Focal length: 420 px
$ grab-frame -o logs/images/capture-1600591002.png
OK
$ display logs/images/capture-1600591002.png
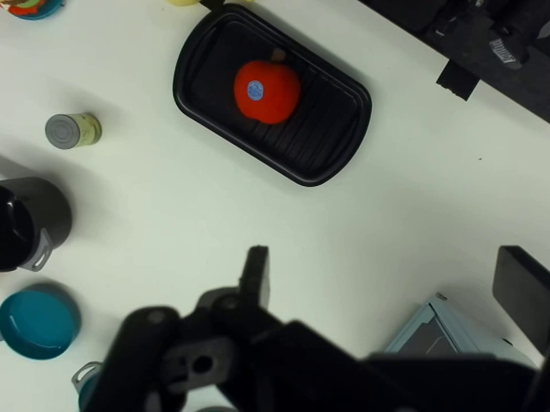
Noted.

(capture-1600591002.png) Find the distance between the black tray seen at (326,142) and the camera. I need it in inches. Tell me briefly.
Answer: It's 22.3 inches away.
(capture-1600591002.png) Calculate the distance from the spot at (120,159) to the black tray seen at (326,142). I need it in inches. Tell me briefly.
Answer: My estimate is 11.2 inches.
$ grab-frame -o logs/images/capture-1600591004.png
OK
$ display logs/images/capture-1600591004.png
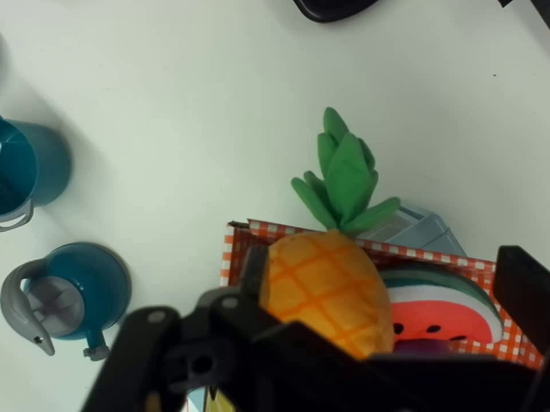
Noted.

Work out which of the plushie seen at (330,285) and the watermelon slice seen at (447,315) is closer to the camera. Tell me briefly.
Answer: The nearer one is the plushie.
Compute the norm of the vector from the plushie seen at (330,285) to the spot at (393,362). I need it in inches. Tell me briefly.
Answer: Around 4.2 inches.
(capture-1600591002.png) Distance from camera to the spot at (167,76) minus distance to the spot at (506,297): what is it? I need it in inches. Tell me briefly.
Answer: The gap is 16.5 inches.
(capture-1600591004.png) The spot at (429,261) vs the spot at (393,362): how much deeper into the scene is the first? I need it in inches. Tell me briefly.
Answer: 6.3 inches, approximately.
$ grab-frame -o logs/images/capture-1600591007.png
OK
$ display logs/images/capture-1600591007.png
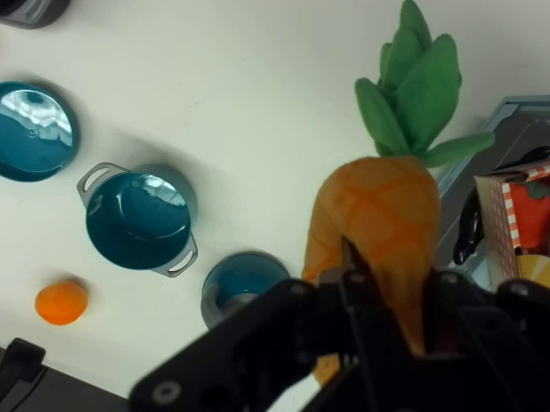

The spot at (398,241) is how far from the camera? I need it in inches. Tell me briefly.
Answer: The depth is 5.4 inches.
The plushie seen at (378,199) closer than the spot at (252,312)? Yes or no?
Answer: no
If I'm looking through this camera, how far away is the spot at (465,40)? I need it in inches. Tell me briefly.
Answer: It's roughly 20.3 inches from the lens.
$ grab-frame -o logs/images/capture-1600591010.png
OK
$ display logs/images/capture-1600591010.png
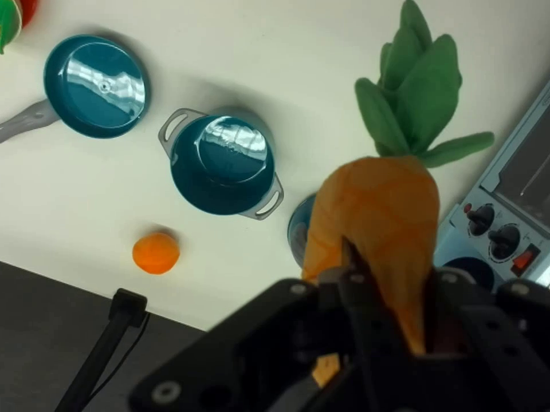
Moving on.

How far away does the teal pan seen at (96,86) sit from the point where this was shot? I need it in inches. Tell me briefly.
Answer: Somewhere near 19.6 inches.
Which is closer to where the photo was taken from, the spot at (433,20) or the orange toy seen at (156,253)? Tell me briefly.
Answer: The spot at (433,20), I think.
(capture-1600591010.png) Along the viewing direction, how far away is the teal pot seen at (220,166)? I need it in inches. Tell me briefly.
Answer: 21.0 inches, roughly.
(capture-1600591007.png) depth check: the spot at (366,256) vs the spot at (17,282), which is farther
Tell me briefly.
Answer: The spot at (17,282) is the farther one.
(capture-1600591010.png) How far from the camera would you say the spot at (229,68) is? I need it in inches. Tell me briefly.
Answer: It's 19.4 inches away.
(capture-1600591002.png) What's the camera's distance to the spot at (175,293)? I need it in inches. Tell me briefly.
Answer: Close to 25.4 inches.
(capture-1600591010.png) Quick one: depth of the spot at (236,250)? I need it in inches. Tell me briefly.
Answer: Depth: 22.9 inches.
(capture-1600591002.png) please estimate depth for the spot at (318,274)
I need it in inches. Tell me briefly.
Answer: 24.5 inches from the camera.
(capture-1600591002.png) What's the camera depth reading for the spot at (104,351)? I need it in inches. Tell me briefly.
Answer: Around 26.6 inches.
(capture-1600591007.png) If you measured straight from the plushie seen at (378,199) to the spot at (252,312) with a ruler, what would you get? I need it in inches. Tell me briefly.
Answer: About 2.5 inches apart.
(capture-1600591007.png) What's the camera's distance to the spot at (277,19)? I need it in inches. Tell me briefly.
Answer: Depth: 19.7 inches.
